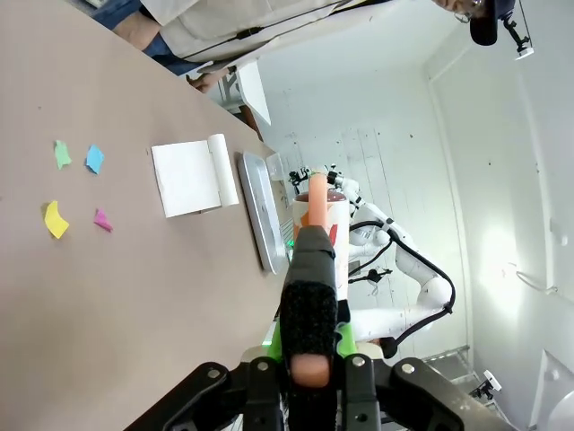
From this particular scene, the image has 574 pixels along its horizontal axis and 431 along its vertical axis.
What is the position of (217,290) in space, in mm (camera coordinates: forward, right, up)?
(552, -122, -123)

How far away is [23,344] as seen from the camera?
0.164 m

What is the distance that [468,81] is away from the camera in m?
2.593

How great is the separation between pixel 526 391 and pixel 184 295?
3.306 metres

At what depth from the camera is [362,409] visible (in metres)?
0.074

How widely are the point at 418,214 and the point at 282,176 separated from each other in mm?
1886

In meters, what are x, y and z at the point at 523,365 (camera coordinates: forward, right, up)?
(2.266, 2.227, -1.363)

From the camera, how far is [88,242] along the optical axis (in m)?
0.267

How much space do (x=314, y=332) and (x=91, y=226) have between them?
0.878 ft

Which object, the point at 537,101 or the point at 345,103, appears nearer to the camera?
the point at 537,101

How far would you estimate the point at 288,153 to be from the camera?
394.8cm

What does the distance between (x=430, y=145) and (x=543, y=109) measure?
2.023 meters

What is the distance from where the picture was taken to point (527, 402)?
209.4 cm

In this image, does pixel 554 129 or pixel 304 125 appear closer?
pixel 554 129

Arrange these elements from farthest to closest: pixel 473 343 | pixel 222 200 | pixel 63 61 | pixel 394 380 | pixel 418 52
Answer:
pixel 473 343 > pixel 418 52 > pixel 222 200 > pixel 63 61 > pixel 394 380

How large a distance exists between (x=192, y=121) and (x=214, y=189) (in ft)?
0.703

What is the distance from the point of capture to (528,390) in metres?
2.114

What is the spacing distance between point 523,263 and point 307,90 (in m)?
3.101

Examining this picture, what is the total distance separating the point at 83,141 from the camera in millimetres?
280

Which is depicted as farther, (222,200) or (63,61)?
(222,200)

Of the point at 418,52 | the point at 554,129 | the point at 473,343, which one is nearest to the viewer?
the point at 554,129

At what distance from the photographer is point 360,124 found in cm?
376.4

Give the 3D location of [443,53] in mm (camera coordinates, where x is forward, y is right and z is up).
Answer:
(2918, 1694, 1804)
